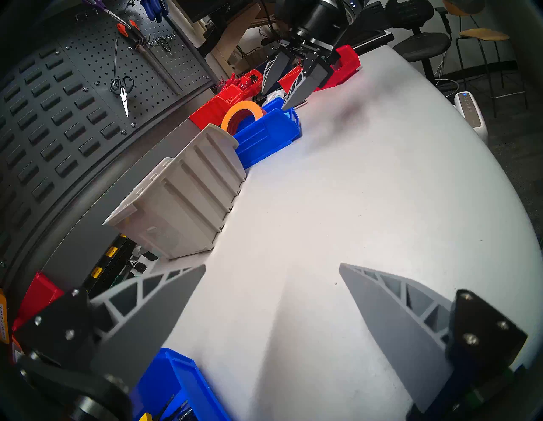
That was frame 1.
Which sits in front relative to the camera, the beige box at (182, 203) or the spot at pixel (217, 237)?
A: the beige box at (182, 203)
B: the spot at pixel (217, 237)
A
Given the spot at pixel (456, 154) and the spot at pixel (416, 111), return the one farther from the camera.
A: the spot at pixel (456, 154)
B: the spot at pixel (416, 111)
B
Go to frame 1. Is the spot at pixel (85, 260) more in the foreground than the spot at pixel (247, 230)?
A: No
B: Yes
A
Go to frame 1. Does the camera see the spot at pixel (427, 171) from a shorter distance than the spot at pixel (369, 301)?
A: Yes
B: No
B
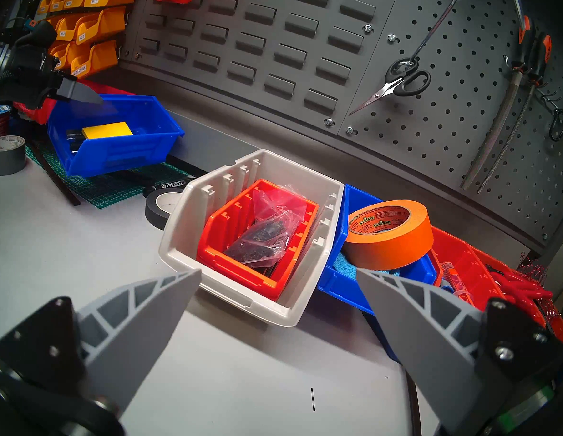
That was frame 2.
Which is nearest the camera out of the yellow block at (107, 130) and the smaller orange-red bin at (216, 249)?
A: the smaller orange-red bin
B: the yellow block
A
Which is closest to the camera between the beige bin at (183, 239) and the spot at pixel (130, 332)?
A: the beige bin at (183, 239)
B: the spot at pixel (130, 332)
B
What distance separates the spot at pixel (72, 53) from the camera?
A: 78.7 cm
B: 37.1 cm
B
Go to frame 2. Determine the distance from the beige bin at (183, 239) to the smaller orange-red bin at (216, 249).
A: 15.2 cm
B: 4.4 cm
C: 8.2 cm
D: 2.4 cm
B
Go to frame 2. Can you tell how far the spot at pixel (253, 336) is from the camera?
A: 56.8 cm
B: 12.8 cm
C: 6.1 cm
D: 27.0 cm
D
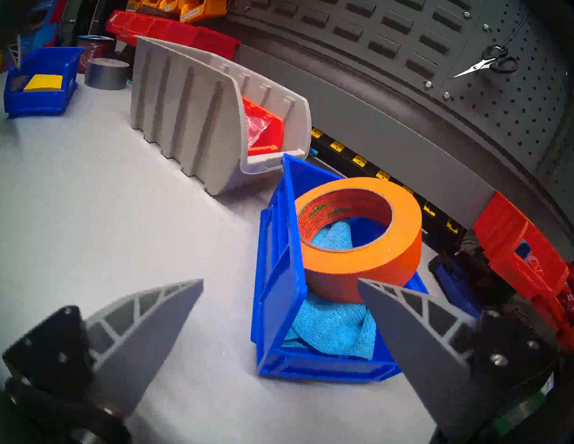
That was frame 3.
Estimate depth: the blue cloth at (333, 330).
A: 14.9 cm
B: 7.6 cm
A
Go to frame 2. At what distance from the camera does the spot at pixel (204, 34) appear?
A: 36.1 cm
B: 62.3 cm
A
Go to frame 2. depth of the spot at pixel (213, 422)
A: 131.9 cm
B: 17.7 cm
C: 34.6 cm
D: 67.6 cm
B
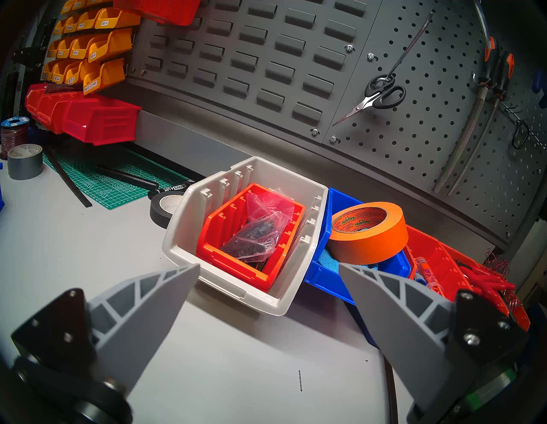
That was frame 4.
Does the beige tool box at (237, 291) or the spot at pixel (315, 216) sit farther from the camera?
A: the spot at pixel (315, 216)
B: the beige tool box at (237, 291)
A
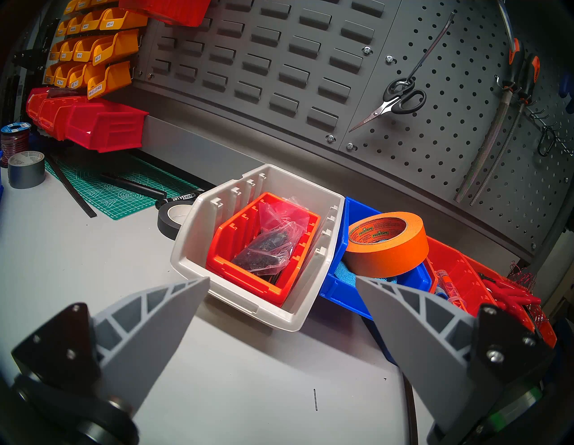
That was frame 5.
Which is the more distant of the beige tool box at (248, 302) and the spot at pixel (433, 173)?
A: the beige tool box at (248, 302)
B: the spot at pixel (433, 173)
B
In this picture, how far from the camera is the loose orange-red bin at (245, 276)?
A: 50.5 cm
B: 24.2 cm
B
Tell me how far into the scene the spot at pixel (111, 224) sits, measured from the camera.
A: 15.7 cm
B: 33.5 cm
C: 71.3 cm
B
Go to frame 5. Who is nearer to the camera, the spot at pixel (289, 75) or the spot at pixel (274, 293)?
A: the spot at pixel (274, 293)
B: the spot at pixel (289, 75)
A
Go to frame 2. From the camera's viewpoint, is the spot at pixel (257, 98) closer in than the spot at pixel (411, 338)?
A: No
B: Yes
A
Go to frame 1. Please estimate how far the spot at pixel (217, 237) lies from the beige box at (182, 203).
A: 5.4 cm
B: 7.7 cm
B
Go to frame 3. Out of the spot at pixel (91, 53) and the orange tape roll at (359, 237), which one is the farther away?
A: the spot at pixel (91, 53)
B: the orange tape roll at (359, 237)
A
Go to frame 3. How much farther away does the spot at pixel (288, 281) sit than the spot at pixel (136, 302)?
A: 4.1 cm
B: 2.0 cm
A
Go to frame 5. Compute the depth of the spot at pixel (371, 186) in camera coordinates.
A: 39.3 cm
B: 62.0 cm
A
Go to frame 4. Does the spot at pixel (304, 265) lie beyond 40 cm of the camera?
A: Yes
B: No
B
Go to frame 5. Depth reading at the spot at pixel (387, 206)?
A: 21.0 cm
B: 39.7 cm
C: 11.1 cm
B
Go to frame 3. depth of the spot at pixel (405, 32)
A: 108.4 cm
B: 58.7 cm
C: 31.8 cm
C
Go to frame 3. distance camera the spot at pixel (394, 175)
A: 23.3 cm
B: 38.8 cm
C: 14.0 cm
B
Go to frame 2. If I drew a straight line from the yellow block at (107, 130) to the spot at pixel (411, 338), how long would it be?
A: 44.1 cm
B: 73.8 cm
A
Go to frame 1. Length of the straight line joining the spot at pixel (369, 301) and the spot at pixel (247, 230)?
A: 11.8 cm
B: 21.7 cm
B
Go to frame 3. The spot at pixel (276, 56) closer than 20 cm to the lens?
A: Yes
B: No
B
